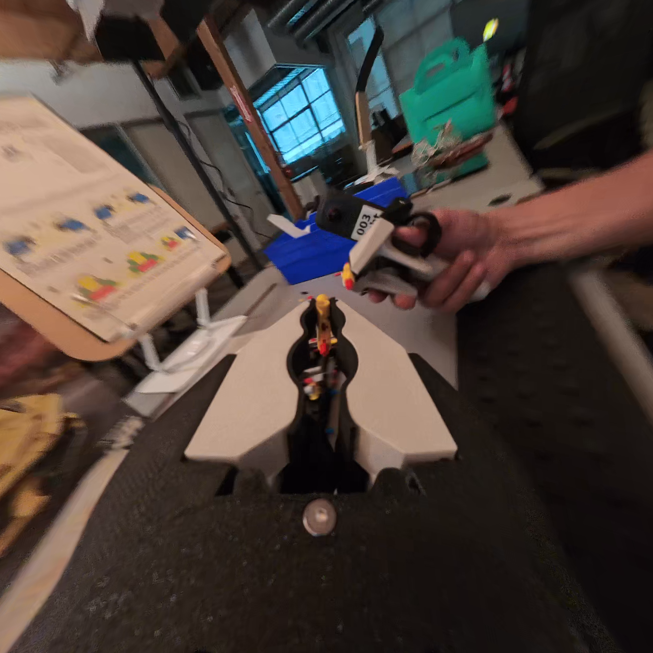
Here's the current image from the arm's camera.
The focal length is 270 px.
Query: Along the viewing direction, how far away is the yellow lego beam seen at (323, 330)?
A. 14 centimetres
B. 24 centimetres
C. 8 centimetres
Result: A
Query: Along the viewing direction, how far away is the blue bin seen at (318, 244)?
A. 143 centimetres
B. 36 centimetres
C. 57 centimetres
D. 90 centimetres
Result: C
Query: Along the viewing direction, how far away is the stand seen at (88, 247)?
A. 71 centimetres
B. 44 centimetres
Result: B
